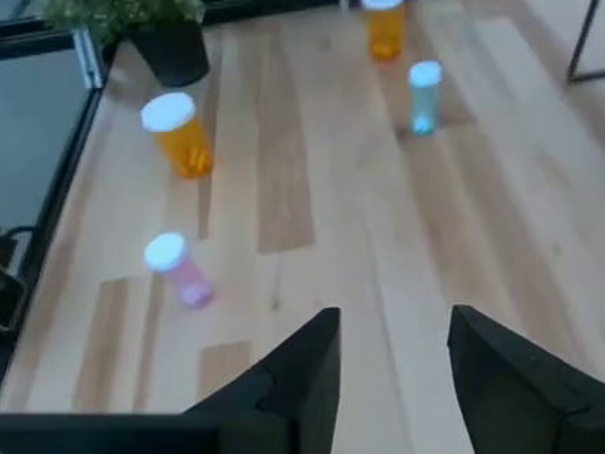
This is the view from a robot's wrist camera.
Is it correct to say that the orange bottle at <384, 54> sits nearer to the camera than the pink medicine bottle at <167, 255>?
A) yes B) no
B
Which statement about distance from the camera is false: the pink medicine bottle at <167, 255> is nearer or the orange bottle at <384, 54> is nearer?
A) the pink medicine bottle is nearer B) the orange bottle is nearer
B
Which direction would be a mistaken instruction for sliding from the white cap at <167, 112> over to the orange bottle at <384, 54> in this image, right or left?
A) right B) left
B
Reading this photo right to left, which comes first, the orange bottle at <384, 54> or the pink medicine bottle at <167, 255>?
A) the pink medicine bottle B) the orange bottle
B
